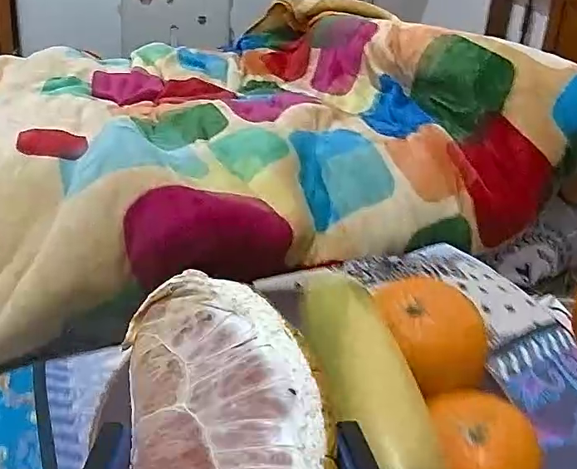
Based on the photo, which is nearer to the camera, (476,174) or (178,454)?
(178,454)

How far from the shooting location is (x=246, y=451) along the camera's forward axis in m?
0.096

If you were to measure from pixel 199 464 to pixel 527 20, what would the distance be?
169.1 centimetres

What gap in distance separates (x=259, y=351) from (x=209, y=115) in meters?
0.556

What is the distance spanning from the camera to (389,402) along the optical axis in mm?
154

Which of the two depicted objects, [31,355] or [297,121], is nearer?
[31,355]

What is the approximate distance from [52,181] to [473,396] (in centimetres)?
41.8

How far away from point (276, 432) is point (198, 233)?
0.313m

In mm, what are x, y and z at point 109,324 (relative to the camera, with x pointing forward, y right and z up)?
(398, -147, -72)

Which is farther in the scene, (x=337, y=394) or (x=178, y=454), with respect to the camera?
(x=337, y=394)

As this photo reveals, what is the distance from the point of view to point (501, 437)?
163 millimetres

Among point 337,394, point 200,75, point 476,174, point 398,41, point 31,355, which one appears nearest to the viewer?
point 337,394

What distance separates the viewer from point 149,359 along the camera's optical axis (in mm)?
121

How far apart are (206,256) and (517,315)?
0.794 ft

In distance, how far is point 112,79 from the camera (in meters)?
0.827

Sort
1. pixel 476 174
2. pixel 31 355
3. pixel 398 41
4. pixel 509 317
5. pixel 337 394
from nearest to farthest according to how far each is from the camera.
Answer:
pixel 337 394 → pixel 509 317 → pixel 31 355 → pixel 476 174 → pixel 398 41

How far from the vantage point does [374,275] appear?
34.9 cm

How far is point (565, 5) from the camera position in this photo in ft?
4.076

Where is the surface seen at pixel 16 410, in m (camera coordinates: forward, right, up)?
(0.214, -0.133, -0.084)

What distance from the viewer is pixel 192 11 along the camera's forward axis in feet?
4.936

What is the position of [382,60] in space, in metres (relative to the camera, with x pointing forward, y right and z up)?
(0.762, 0.150, 0.275)

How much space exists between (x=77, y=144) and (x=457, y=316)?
0.472 m

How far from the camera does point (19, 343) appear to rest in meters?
0.359
